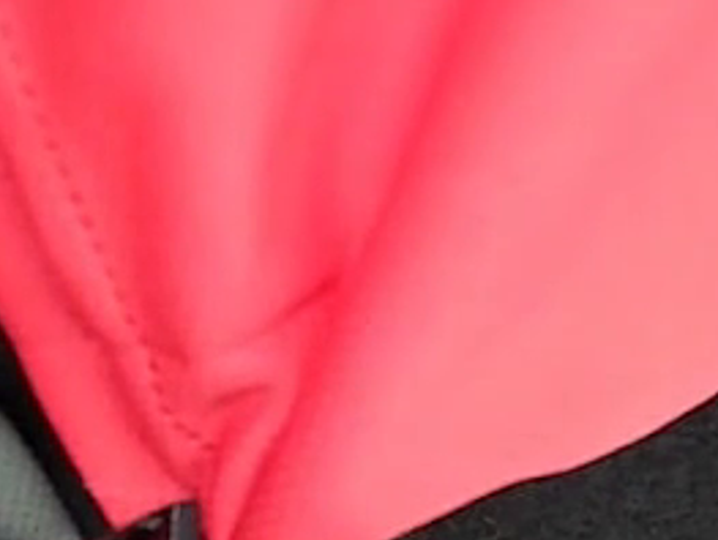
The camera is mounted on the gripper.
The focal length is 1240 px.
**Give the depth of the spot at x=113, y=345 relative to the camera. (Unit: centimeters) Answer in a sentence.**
In this image, the depth of the spot at x=113, y=345 is roughly 12.4 centimetres.

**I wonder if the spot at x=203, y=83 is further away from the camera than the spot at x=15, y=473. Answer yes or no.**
no

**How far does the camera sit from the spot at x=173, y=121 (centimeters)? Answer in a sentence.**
Measured from the camera, the spot at x=173, y=121 is 11.8 centimetres away.

